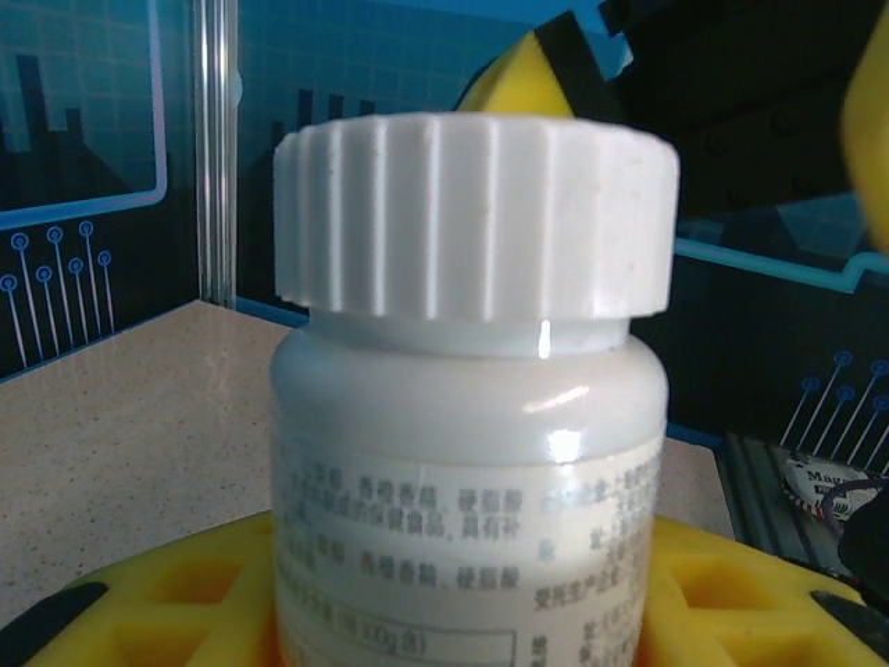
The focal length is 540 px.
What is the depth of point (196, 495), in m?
0.433
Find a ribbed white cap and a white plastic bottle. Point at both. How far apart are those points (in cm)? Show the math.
Ribbed white cap: pixel (418, 216), depth ~ 5.0 cm
White plastic bottle: pixel (470, 399), depth ~ 5.1 cm
Offset in the image plane ~ 1.8 cm
Depth offset = 5.1 - 5.0 = 0.1 cm
Straight-line distance = sqrt(offset in the image plane**2 + depth offset**2) = sqrt(1.8**2 + 0.1**2) = 1.8 cm
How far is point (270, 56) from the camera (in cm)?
67.5
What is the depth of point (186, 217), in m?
0.735
